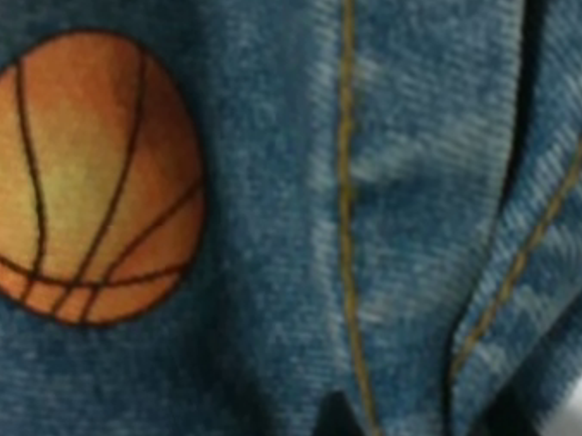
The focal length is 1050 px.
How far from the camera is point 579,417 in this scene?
0.120m

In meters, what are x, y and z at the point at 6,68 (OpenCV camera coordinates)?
(-0.028, -0.015, 0.106)

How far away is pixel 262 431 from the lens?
117 mm

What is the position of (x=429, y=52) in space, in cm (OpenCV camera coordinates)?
(1.4, -1.6, 10.3)

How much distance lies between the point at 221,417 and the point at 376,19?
0.047 metres

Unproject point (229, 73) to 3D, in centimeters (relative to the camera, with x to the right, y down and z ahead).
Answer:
(-0.6, -1.5, 11.2)

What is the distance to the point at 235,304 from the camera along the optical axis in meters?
0.116

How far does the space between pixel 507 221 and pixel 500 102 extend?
1.2 cm

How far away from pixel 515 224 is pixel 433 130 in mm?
13

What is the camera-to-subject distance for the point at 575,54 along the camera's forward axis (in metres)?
0.105

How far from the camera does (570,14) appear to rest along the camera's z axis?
10.5 cm

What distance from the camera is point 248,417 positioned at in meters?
0.117

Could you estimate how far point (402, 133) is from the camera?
0.340 feet

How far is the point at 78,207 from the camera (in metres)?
0.109

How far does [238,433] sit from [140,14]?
46mm

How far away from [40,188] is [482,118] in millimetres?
45

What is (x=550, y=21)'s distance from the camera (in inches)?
4.18
